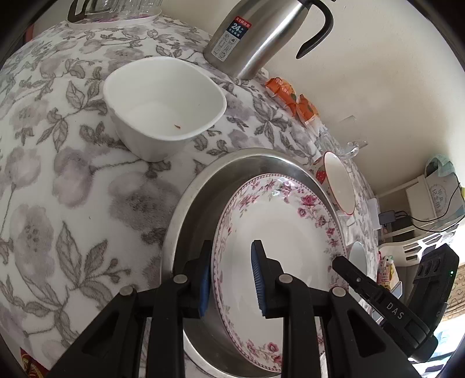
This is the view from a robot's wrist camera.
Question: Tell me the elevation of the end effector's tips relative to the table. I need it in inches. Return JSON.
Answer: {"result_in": 1.9}

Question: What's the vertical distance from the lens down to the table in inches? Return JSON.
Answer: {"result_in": 6.5}

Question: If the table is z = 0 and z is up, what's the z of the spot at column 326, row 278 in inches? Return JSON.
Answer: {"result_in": 1.9}

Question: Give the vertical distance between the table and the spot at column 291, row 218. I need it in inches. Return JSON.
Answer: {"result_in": 1.5}

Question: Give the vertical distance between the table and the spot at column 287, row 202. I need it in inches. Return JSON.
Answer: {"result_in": 1.7}

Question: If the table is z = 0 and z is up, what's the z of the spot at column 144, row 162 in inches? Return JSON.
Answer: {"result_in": 0.0}

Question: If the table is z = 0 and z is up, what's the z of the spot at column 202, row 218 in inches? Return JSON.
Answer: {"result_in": 2.2}

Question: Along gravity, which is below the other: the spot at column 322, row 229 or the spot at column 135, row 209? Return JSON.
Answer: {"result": "spot at column 135, row 209"}

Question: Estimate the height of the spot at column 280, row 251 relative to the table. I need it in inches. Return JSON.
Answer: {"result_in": 1.3}

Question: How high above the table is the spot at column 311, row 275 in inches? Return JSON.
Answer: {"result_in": 1.5}

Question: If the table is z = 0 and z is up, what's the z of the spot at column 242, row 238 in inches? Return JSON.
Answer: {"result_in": 1.4}

